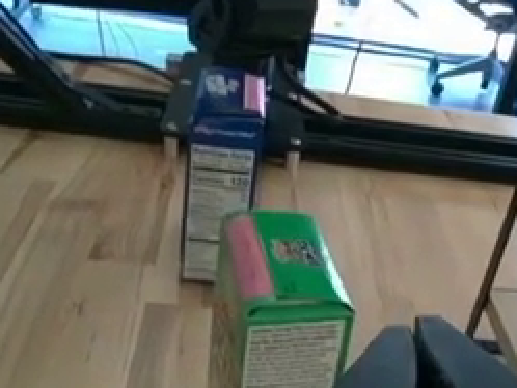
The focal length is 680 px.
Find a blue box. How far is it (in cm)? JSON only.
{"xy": [227, 133], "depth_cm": 38.4}
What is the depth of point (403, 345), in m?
0.092
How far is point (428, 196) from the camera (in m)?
0.607
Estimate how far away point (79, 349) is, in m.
0.373
